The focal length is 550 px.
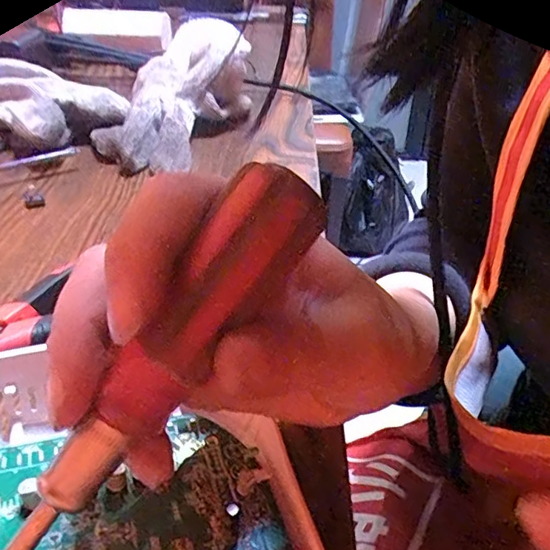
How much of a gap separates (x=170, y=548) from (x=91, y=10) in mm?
586

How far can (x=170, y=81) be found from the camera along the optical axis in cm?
42.1

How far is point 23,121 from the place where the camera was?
0.364 meters

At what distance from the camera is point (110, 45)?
604 mm

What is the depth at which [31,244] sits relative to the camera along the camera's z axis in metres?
0.302

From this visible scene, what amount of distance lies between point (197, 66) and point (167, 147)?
0.082m

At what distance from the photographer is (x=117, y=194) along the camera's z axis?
0.348 m

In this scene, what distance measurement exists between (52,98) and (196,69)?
10.5 centimetres

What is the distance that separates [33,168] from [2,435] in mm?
218

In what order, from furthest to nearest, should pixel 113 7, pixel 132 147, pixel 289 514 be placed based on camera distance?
1. pixel 113 7
2. pixel 132 147
3. pixel 289 514

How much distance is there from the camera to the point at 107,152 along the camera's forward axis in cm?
37.9

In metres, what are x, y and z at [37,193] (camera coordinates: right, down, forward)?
(-0.150, -0.051, 0.347)

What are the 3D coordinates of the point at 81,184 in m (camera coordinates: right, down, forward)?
(-0.127, -0.059, 0.359)

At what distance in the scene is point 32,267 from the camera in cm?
28.8

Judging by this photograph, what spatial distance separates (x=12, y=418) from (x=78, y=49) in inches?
17.98

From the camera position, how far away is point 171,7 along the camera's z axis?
656 millimetres

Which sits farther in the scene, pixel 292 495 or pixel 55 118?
pixel 55 118

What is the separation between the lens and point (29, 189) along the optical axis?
351 millimetres

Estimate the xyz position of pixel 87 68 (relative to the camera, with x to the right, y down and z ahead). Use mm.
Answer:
(-188, -206, 548)

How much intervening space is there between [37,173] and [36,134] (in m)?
0.025

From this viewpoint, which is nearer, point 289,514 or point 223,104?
point 289,514

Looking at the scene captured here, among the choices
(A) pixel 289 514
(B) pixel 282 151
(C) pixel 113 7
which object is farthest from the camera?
(C) pixel 113 7

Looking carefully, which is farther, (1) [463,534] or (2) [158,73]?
(2) [158,73]
